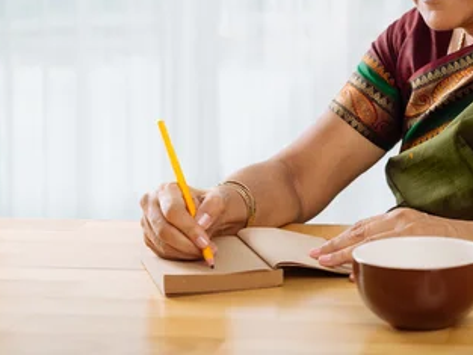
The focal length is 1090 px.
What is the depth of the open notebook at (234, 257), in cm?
143.0
